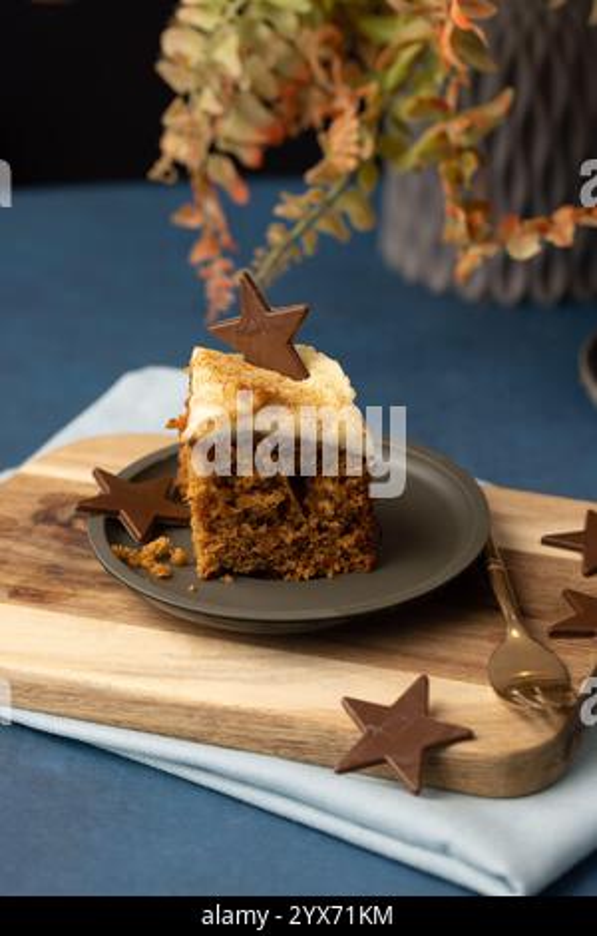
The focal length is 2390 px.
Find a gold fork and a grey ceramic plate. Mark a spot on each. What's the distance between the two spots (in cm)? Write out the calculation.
Gold fork: at (524, 652), depth ≈ 87.9 cm
Grey ceramic plate: at (305, 606), depth ≈ 89.3 cm
Offset in the image plane ≈ 8.2 cm
Depth offset = 89.3 - 87.9 = 1.4 cm
Straight-line distance = √(offset in the image plane² + depth offset²) = √(8.2² + 1.4²) = 8.3 cm
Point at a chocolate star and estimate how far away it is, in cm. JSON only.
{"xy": [398, 733], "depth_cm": 84.0}
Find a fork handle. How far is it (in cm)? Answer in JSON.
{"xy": [502, 586], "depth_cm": 92.4}
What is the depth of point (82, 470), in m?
1.03
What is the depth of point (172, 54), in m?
1.11
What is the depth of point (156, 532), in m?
0.96
